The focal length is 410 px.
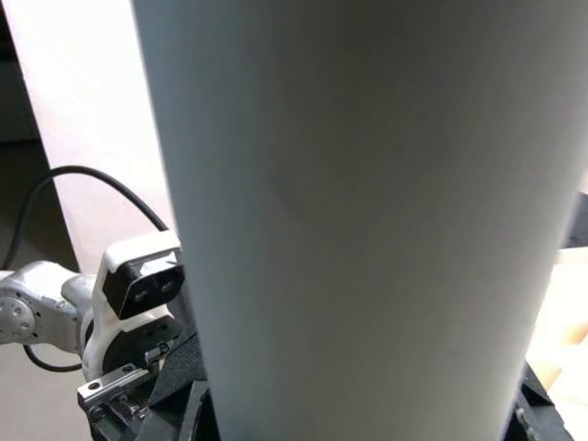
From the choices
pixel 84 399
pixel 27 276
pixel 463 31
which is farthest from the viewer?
pixel 27 276

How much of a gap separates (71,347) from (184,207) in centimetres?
29.7

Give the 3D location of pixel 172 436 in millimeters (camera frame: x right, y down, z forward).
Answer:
(-19, 33, 62)

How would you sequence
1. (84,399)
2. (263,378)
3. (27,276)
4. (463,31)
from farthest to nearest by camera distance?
(27,276)
(84,399)
(263,378)
(463,31)

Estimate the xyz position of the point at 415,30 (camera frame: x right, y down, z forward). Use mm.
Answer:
(11, -17, 35)

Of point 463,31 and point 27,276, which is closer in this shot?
point 463,31

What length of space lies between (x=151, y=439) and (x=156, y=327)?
18.8 cm

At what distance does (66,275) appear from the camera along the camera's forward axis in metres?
0.310

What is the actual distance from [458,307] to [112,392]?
8.42 inches

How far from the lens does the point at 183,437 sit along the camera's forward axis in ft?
0.199

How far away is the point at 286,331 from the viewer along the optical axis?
5.0 cm

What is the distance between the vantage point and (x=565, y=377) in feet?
1.070

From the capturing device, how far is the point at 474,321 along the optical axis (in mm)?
49

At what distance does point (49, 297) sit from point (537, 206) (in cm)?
32.9

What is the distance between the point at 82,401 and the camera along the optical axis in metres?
0.202

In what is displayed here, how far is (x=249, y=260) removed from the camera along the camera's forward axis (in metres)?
0.048

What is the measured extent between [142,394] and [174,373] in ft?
0.557

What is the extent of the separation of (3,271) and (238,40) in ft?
1.230

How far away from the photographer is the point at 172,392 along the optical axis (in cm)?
6.7

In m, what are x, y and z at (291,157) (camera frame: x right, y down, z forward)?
(0.000, -0.006, 0.041)

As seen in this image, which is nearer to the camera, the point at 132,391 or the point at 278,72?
the point at 278,72

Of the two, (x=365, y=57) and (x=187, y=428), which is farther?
(x=187, y=428)

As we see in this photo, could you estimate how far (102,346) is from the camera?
0.745 feet
